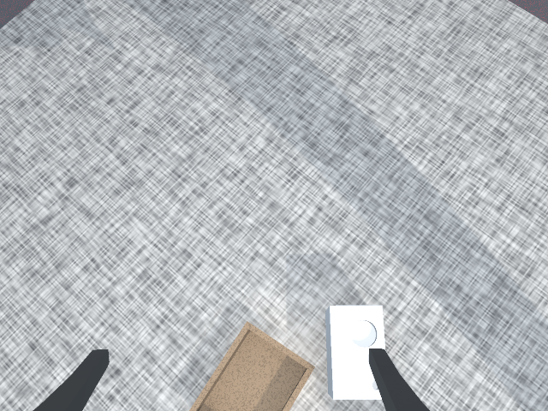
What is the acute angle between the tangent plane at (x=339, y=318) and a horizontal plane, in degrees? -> approximately 0 deg
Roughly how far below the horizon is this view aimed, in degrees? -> approximately 72 deg
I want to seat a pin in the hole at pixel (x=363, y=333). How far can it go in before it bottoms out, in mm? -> approximately 6 millimetres
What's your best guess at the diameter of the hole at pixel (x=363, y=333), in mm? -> approximately 19 millimetres
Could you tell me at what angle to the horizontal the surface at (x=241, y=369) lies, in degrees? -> approximately 0 deg
